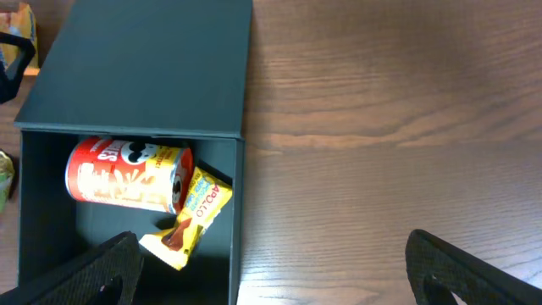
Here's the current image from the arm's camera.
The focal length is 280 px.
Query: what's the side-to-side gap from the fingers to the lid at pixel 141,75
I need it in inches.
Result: About 5.0 in left, I think.
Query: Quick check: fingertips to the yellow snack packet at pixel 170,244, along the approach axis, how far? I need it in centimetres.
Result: Around 15.5 cm to go.
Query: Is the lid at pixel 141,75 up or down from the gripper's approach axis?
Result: Move up.
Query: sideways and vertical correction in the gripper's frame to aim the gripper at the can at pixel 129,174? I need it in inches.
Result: Move 5.2 in left and 2.1 in down.
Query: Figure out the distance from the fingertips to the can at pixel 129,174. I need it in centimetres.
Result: 20.7 cm.
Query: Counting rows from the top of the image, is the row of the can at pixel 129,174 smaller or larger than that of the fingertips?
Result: The row number is smaller for the can at pixel 129,174.
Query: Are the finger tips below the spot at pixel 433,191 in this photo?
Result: Yes.
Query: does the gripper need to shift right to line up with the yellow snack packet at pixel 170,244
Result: no
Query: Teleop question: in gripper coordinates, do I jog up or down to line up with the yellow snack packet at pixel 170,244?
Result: Shift down.
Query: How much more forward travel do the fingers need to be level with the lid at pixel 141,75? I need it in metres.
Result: Still 0.202 m.
